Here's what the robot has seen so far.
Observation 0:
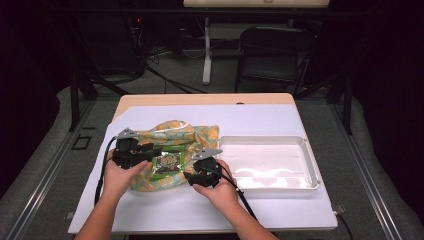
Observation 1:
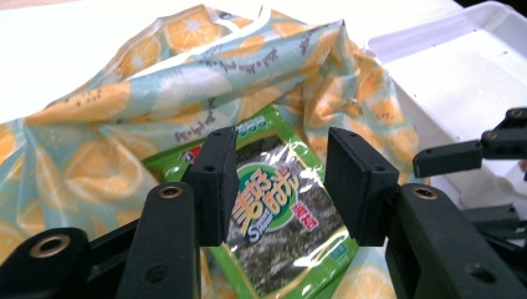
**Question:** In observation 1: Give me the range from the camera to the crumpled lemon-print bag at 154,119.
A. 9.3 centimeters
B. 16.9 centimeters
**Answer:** B

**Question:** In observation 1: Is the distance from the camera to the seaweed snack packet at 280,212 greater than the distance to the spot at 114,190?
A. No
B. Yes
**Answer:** B

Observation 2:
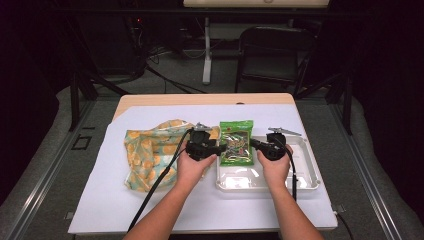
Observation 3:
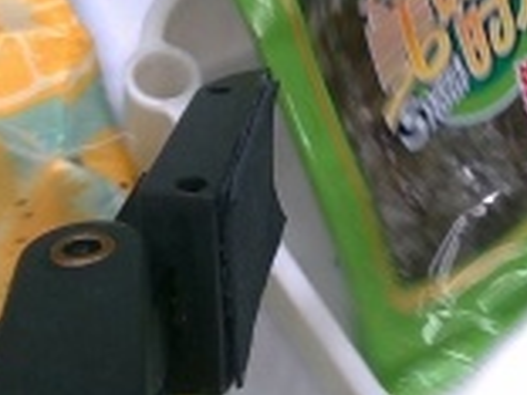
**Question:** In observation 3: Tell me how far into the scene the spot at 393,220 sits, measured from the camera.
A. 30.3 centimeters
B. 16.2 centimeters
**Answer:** B

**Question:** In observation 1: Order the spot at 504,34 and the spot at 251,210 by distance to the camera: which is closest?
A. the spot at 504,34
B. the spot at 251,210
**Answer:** B

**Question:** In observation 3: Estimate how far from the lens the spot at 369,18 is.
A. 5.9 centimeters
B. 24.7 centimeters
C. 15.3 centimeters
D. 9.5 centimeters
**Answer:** C

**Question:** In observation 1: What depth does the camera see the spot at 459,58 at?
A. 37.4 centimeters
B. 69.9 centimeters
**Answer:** A

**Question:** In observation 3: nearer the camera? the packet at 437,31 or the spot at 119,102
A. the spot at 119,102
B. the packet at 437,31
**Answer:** B

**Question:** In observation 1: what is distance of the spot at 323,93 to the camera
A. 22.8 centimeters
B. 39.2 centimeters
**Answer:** A

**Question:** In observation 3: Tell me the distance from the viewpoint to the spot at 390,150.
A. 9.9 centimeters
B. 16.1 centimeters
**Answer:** B

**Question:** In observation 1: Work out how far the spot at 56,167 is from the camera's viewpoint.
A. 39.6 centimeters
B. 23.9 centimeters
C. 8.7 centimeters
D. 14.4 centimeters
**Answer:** D

